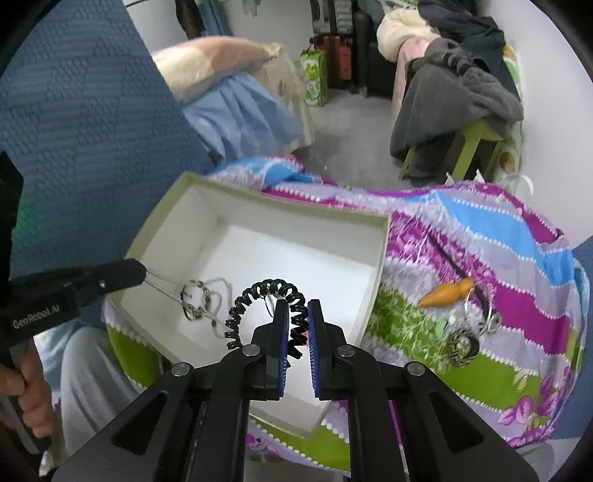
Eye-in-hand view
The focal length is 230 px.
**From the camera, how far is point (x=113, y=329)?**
17.8 cm from the camera.

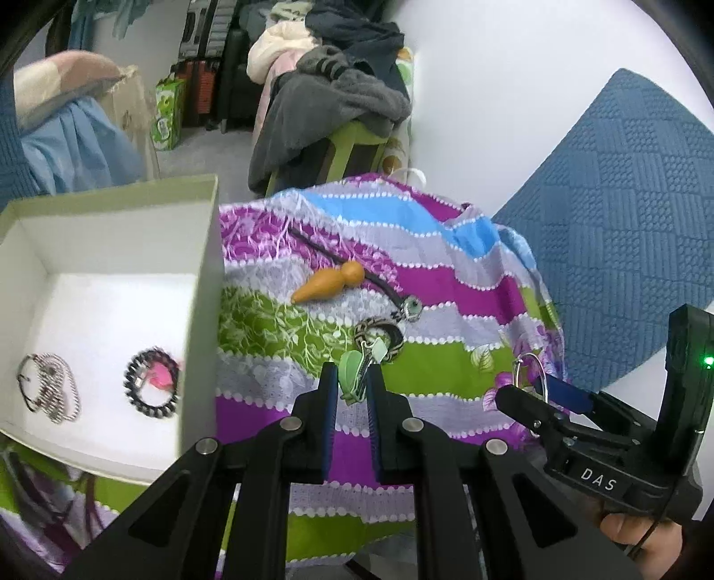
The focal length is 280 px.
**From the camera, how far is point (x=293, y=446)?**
7.0 cm from the camera.

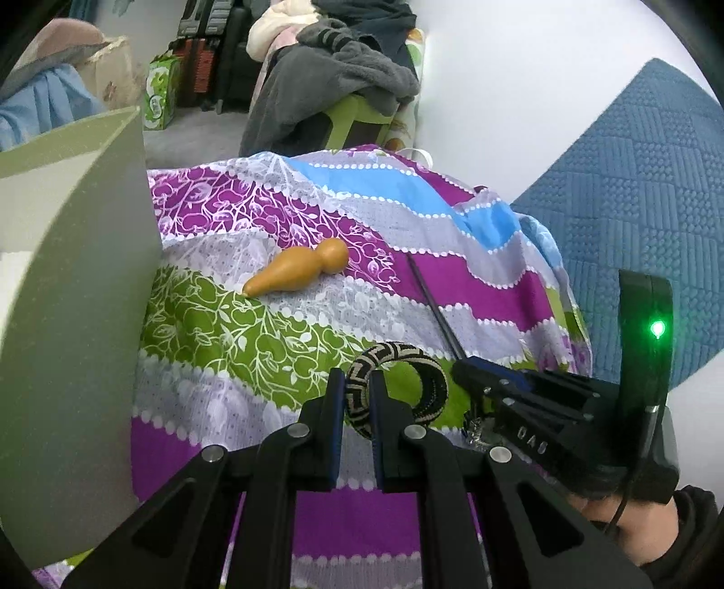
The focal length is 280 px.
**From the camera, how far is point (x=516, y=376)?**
16.4 cm from the camera.

